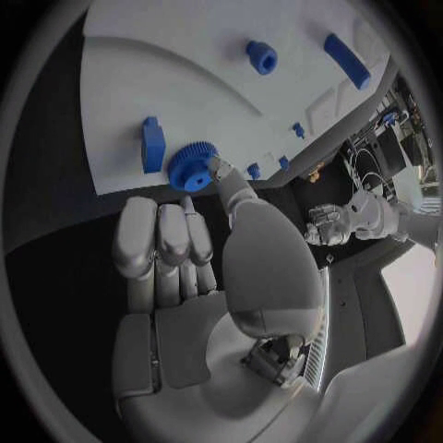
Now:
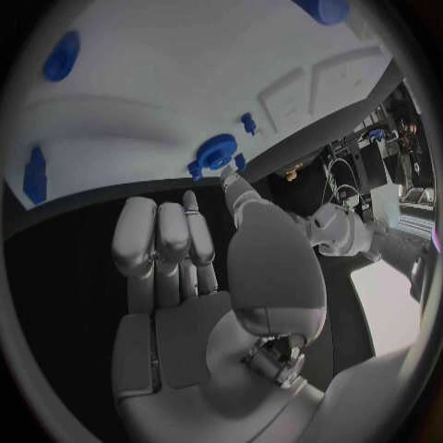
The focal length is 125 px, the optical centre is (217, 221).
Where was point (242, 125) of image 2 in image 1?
[293, 132]
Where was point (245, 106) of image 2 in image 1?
[295, 118]
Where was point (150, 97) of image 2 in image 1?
[253, 108]
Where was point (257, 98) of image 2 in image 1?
[305, 111]
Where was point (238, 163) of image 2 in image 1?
[282, 164]
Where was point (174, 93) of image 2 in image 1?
[266, 108]
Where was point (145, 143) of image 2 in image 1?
[232, 143]
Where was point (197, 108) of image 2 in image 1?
[273, 119]
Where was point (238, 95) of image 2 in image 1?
[296, 110]
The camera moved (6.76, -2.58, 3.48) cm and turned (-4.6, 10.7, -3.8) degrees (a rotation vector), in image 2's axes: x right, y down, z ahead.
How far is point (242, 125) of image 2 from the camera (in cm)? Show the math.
Same point in image 1: (293, 132)
Lens distortion: too large to triangulate
Estimated depth ≈ 14.2 cm
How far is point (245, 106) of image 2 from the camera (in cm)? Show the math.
Same point in image 1: (295, 118)
Lens distortion: too large to triangulate
Estimated depth ≈ 10.9 cm
